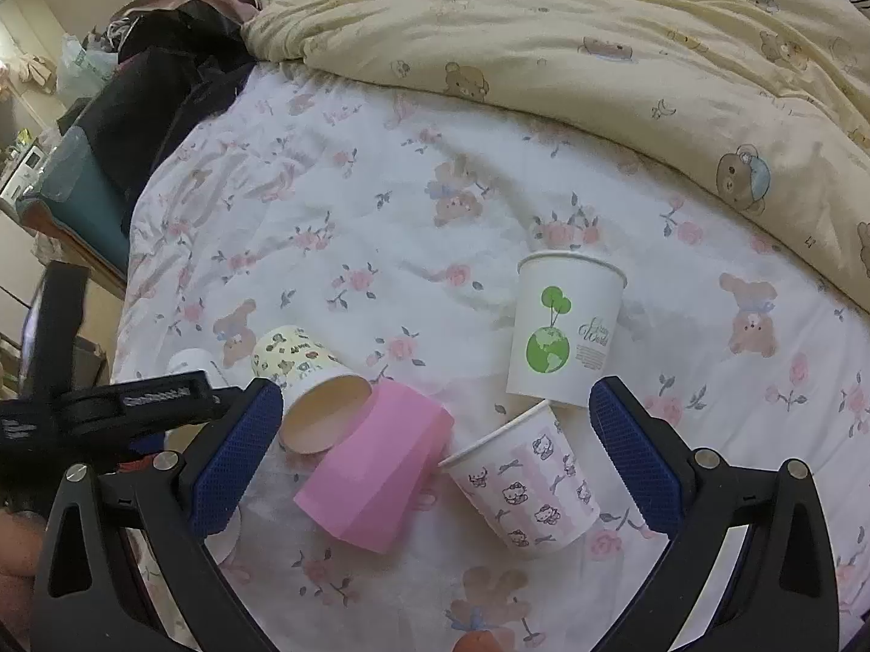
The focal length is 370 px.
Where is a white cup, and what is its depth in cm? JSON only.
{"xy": [570, 294], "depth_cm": 19.4}
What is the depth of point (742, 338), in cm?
18.9
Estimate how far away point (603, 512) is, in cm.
17.6
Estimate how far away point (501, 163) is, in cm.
32.2
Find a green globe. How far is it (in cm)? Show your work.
Location: (546, 354)
Edges: (548, 327), (548, 373)
Apparent size = 373 − 327 = 46 px
Actual size ≈ 2.4 cm
Distance from the camera = focal length × actual size / apparent size = 370 × 2.4 / 46 = 19.3 cm
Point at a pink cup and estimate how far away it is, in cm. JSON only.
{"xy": [364, 485], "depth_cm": 17.4}
